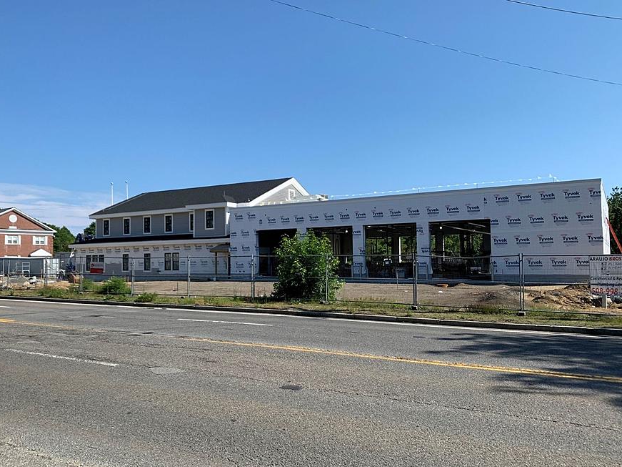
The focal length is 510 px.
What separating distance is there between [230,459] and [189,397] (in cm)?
211

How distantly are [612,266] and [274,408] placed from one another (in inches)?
548

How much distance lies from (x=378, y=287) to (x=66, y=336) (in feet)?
50.9

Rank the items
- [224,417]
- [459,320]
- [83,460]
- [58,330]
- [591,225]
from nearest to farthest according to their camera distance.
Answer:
[83,460] < [224,417] < [58,330] < [459,320] < [591,225]

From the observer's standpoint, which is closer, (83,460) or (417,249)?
(83,460)

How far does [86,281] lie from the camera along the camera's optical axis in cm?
2917

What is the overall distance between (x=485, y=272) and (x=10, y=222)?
230 ft

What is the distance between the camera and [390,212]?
40.0m

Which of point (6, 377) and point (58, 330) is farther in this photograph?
point (58, 330)

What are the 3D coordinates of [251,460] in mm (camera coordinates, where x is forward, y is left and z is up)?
(4425, 522, -1969)

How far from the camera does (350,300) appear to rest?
20657 millimetres

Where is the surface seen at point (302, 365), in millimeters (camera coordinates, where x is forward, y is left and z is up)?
(8405, 142, -2166)

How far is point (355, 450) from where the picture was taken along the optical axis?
4.64 m

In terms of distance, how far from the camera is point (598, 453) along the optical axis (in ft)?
15.2

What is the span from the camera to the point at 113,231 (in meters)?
55.9

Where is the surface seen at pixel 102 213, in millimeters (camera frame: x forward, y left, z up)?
(56413, 23296, 2229)

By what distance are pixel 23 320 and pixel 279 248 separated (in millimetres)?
10485

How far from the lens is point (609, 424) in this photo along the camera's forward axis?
17.8ft

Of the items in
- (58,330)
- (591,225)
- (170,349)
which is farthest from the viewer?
(591,225)

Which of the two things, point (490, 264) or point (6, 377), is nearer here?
point (6, 377)

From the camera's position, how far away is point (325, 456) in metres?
4.51

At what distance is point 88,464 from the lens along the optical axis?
435cm

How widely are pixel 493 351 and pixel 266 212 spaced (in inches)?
1413
